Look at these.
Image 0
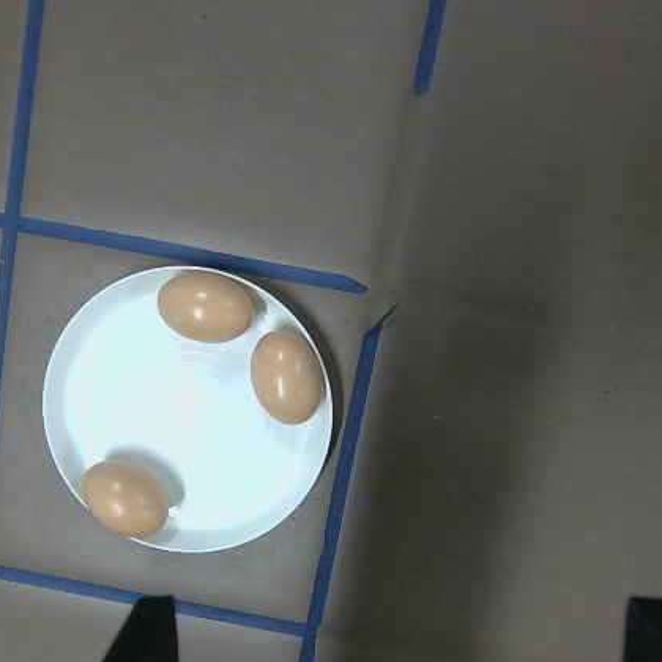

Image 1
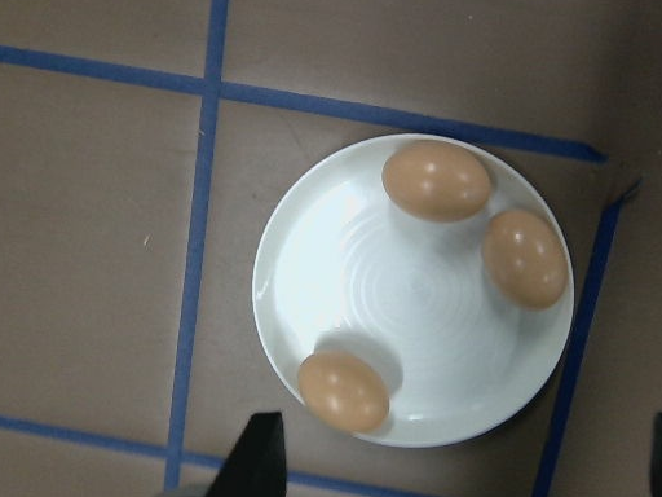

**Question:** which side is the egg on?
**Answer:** Right

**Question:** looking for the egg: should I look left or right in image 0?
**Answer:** Left

